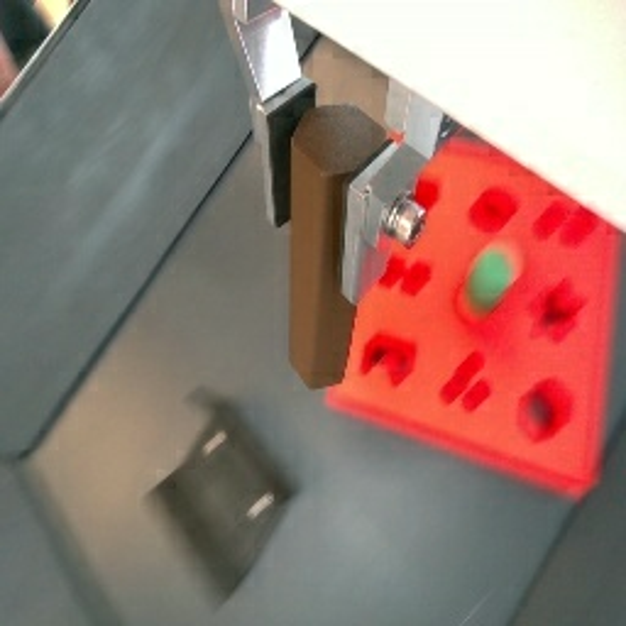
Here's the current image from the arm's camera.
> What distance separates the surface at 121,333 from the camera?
50.1 centimeters
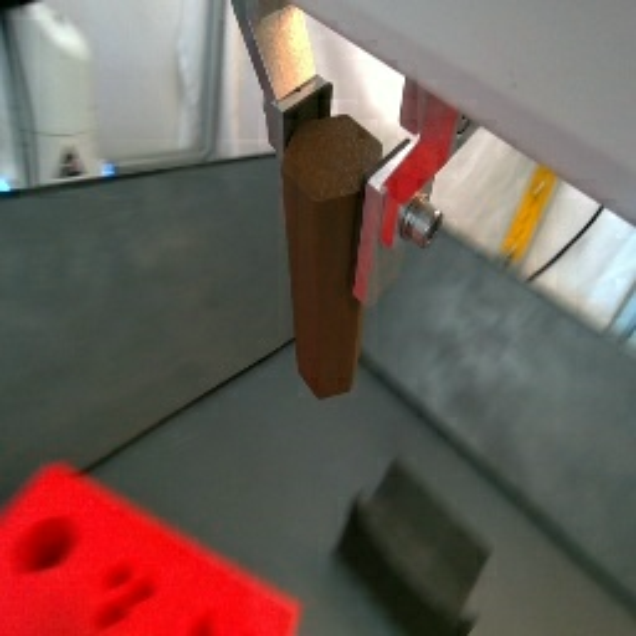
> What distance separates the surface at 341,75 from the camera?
78.9 centimeters
